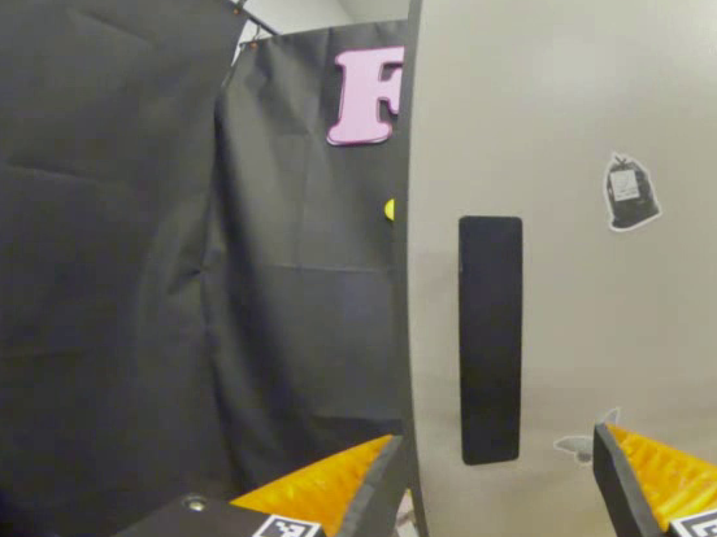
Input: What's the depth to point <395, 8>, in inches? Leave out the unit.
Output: 93.5
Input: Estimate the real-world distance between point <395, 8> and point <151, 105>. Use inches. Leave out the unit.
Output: 89.5
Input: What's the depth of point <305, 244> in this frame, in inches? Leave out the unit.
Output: 39.8
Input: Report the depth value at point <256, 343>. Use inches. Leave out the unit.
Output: 39.6
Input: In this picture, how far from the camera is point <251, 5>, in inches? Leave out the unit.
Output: 48.1
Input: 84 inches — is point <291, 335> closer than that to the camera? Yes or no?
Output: yes
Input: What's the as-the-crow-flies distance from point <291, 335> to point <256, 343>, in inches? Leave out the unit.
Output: 3.9
